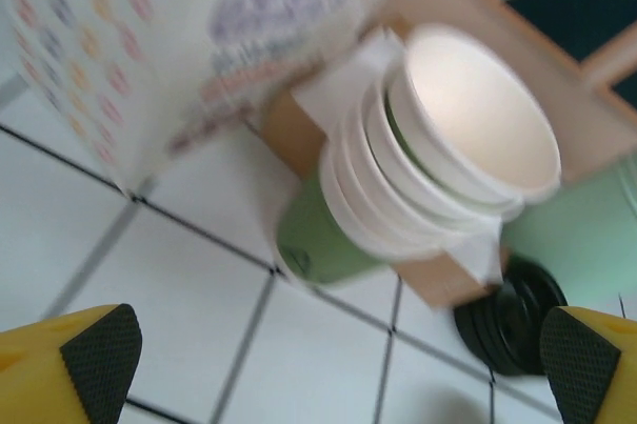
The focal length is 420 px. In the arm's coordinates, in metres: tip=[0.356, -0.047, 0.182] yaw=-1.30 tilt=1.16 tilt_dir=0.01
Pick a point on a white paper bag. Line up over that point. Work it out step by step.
White paper bag: at (159, 14)
Spot straight below the gripper: (168, 407)
Offset right in the picture ≈ -0.061 m
Offset up in the picture ≈ 0.113 m
Picture right, in the arm's axes = (cos(yaw), sin(yaw)) = (cos(-1.30), sin(-1.30)) = (0.267, -0.964)
Picture up, in the arm's axes = (-sin(yaw), cos(yaw)) = (0.964, 0.267)
Move = offset right * picture right + offset up * picture up = -0.061 * (0.267, -0.964) + 0.113 * (0.964, 0.267) = (0.093, 0.089) m
New position = tip + move = (0.356, -0.047) + (0.093, 0.089) = (0.449, 0.042) m
Distance to move = sqrt(0.093^2 + 0.089^2) = 0.129 m
Lined up before the move (within 0.02 m)? 0.129 >= 0.02, so no
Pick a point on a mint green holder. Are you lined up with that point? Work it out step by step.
Mint green holder: at (600, 235)
Spot straight below the gripper: (168, 407)
Offset right in the picture ≈ 0.280 m
Offset up in the picture ≈ 0.127 m
Picture right, in the arm's axes = (cos(yaw), sin(yaw)) = (cos(-1.30), sin(-1.30)) = (0.267, -0.964)
Picture up, in the arm's axes = (-sin(yaw), cos(yaw)) = (0.964, 0.267)
Move = offset right * picture right + offset up * picture up = 0.280 * (0.267, -0.964) + 0.127 * (0.964, 0.267) = (0.197, -0.236) m
New position = tip + move = (0.356, -0.047) + (0.197, -0.236) = (0.553, -0.283) m
Distance to move = sqrt(0.197^2 + (-0.236)^2) = 0.307 m
Lined up (within 0.02 m)? 0.307 >= 0.02, so no
